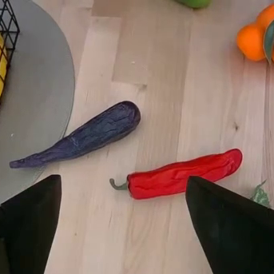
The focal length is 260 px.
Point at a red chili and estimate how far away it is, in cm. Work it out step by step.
Pixel: (180, 173)
Edge pixels: (128, 189), (240, 163)
Apparent size = sqrt((240 - 128)**2 + (189 - 163)**2) = 115 px
Real size ~ 12.6 cm
Depth = focal length * real size / apparent size = 260 * 12.6 / 115 = 28.5 cm
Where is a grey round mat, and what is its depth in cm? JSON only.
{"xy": [45, 95], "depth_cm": 36.1}
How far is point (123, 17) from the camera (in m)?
0.367
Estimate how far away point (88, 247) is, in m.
0.300
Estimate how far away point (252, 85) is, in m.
0.311
